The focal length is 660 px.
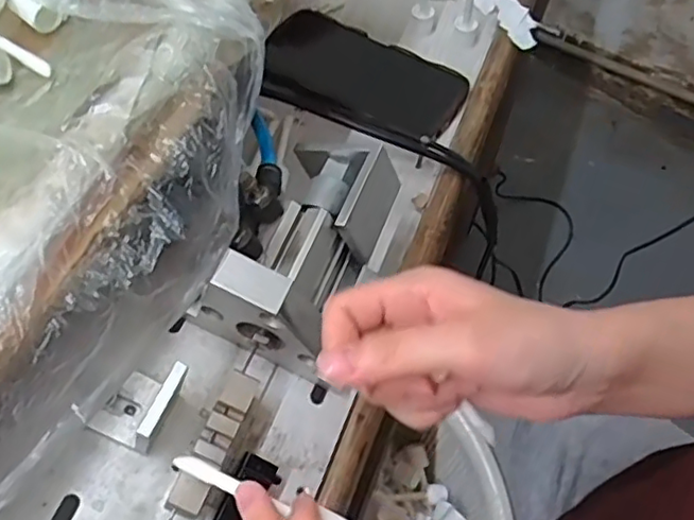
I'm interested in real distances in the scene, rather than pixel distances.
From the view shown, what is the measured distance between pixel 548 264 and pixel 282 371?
101.7 centimetres

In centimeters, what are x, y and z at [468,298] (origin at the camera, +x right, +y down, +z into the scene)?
(5.1, 1.6, 27.6)

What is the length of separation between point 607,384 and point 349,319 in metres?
0.113

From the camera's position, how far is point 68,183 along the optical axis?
0.270m

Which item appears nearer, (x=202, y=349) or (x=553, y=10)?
(x=202, y=349)

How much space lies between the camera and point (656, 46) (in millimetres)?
1460

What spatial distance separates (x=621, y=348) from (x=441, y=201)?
0.686ft

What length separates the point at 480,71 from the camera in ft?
1.785

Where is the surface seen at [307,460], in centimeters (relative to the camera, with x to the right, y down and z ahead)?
(-2.2, 10.9, 35.8)

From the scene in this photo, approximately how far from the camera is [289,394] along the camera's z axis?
37.1 centimetres

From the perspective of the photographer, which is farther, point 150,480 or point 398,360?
point 150,480

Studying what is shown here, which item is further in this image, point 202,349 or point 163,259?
point 202,349

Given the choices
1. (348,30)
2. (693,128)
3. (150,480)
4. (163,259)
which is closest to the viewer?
(163,259)

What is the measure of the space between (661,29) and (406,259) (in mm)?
1266

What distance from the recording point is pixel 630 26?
4.823ft

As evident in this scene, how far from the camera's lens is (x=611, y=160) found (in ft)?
4.832

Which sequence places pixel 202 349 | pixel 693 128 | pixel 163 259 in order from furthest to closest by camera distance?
pixel 693 128 > pixel 202 349 > pixel 163 259

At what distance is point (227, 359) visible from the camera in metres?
0.367

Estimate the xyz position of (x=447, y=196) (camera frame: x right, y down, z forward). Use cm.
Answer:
(7.1, -4.5, 46.7)

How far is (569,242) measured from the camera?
1.292 meters

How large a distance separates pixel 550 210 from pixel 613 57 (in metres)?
0.469

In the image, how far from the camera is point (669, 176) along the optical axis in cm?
146.6

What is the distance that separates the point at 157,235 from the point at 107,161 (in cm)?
3.7
